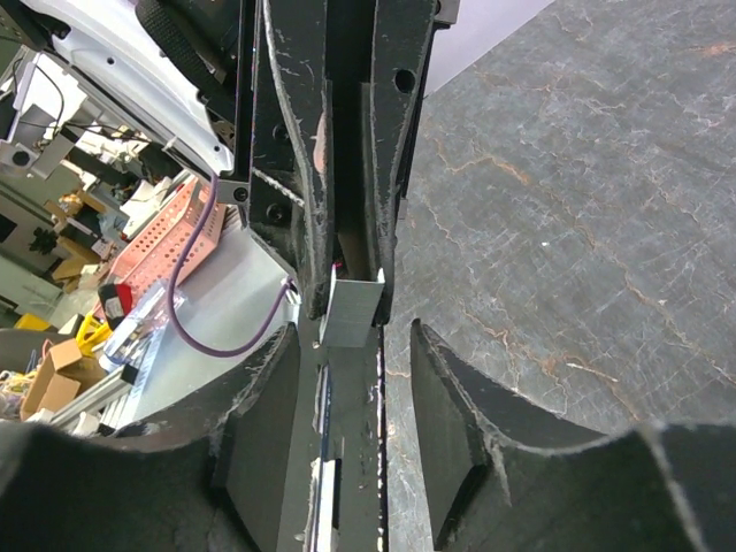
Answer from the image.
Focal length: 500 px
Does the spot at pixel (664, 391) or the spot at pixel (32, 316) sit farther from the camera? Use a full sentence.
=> Of the spot at pixel (664, 391) and the spot at pixel (32, 316), the more distant from the viewpoint is the spot at pixel (32, 316).
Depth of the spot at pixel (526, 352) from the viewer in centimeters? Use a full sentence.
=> The spot at pixel (526, 352) is at a depth of 34 cm.
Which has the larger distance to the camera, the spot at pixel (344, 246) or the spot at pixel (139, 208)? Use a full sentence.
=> In this photo, of the spot at pixel (344, 246) and the spot at pixel (139, 208), the more distant one is the spot at pixel (139, 208).
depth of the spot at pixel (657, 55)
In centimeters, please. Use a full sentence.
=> From where the picture was taken, the spot at pixel (657, 55) is about 43 cm away.
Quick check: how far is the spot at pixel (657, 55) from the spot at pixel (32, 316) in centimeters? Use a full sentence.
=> The distance from the spot at pixel (657, 55) to the spot at pixel (32, 316) is 580 cm.
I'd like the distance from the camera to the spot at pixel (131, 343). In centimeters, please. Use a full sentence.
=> From the lens, the spot at pixel (131, 343) is about 84 cm away.
